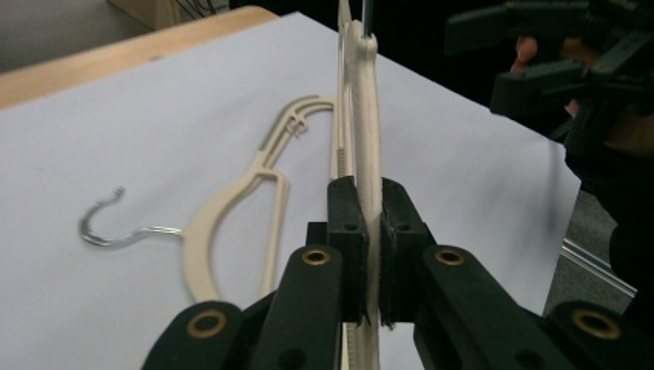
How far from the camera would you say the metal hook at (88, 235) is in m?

The camera depth at the metal hook at (88, 235) is 0.254 meters.

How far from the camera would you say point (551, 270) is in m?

The camera depth at point (551, 270) is 0.300 meters.

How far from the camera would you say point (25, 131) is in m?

The camera depth at point (25, 131) is 0.310 meters.

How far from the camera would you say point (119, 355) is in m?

The camera depth at point (119, 355) is 0.207 meters.

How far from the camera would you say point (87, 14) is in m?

The camera depth at point (87, 14) is 1.602 meters.

